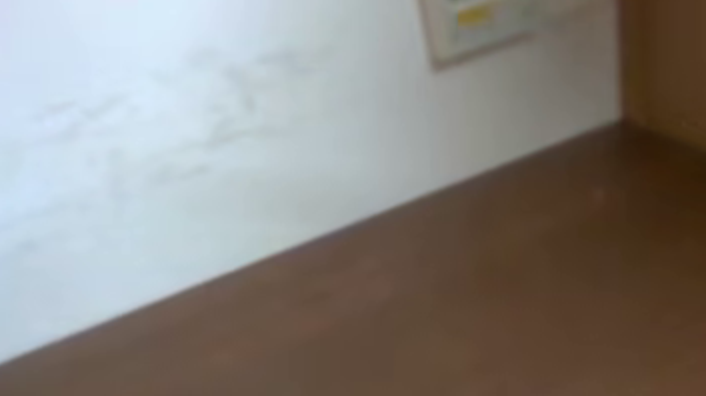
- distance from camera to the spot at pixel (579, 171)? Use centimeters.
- The spot at pixel (579, 171) sits about 67.6 cm away.
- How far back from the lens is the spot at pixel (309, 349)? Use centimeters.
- I'd estimate 52.2 cm.
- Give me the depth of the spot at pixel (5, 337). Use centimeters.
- It's roughly 61.2 cm from the lens.
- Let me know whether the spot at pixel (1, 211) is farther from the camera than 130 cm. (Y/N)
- N
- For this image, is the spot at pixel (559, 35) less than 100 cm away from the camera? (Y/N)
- Y
